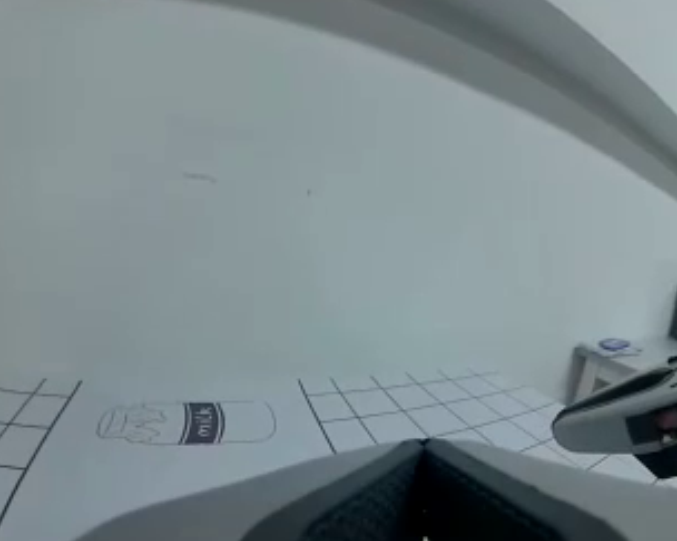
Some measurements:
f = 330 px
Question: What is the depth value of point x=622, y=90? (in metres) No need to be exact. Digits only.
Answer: 0.60

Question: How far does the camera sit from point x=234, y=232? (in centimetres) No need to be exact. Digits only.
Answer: 53

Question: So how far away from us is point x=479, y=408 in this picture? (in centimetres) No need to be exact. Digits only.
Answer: 44

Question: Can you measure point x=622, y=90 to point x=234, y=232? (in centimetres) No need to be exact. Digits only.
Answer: 95

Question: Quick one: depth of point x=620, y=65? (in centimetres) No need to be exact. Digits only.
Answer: 52

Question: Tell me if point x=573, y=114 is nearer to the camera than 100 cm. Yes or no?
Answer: Yes

